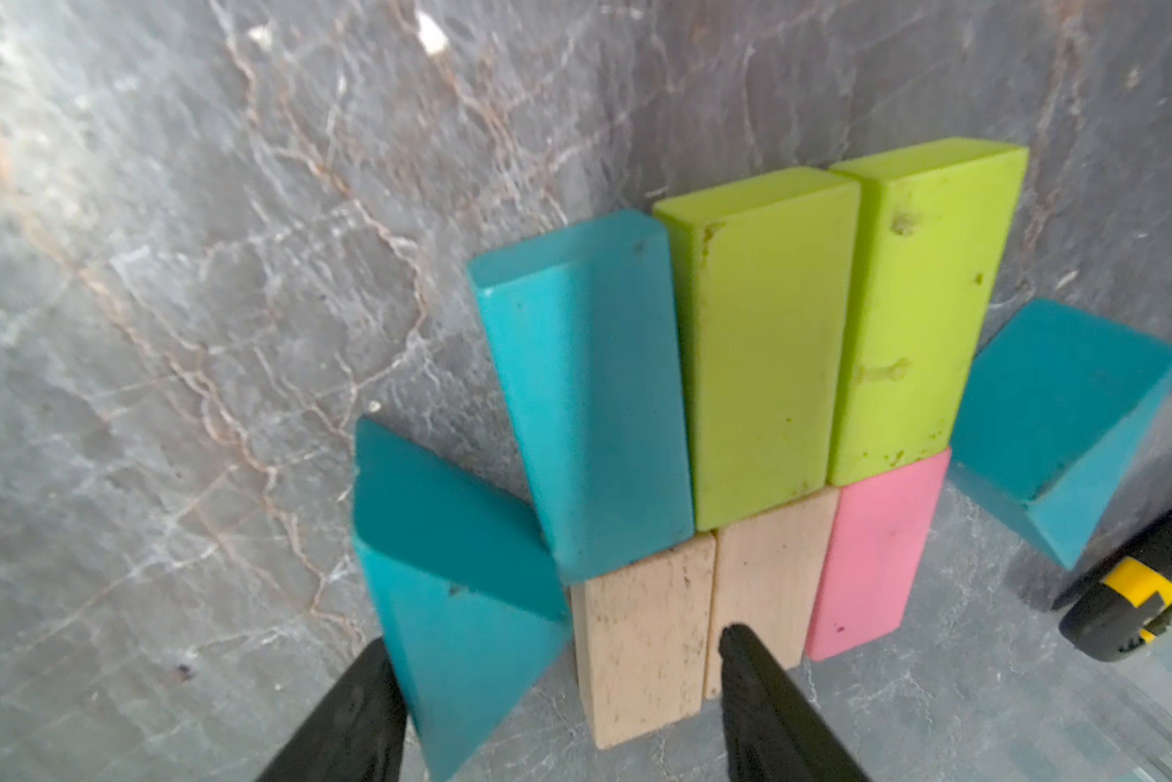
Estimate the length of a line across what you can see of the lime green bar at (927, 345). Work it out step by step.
Actual size ≈ 6.1 cm
Endpoints: (926, 457), (929, 143)
Apparent size = √((929 - 926)² + (457 - 143)²) = 314 px
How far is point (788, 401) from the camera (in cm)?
9.9
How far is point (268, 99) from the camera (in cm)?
7.0
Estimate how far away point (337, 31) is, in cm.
6.8
